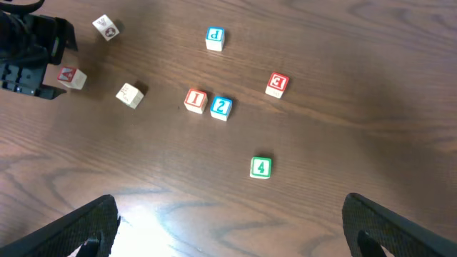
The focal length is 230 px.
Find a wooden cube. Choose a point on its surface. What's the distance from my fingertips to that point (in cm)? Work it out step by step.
Where the fingertips would meet: at (225, 212), depth ≈ 9.5 cm
Wooden cube: at (129, 95), depth ≈ 40.2 cm
Forward = object depth − fingertip depth = 40.2 − 9.5 = 30.7 cm
Right of the fingertips ≈ -16.8 cm
Down from the fingertips ≈ -9.1 cm
Total distance = √(forward² + right² + down²) = √(30.7² + (-16.8)² + (-9.1)²) = 36.2 cm
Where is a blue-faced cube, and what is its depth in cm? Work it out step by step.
Pixel: (221, 107)
Edges: (217, 118), (224, 98)
Span in pixels = √((224 − 217)² + (118 − 98)²) = 21 px
True span ≈ 3.5 cm
Distance from the camera = focal length × true span / span in pixels = 230 × 3.5 / 21 = 38.3 cm
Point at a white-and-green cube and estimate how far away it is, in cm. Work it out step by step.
Pixel: (260, 163)
Edges: (250, 167), (270, 168)
Span in pixels = √((270 − 250)² + (168 − 167)²) = 20 px
True span ≈ 3.1 cm
Distance from the camera = focal length × true span / span in pixels = 230 × 3.1 / 20 = 35.6 cm
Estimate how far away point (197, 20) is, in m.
0.48
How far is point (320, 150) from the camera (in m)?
0.40
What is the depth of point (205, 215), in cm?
37.4
